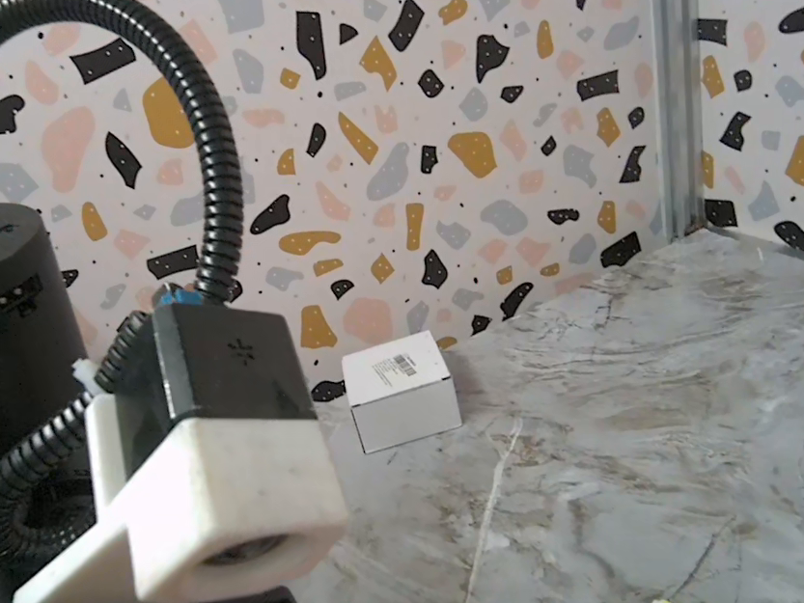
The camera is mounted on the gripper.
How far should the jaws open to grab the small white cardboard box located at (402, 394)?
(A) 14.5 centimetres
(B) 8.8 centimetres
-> (B)
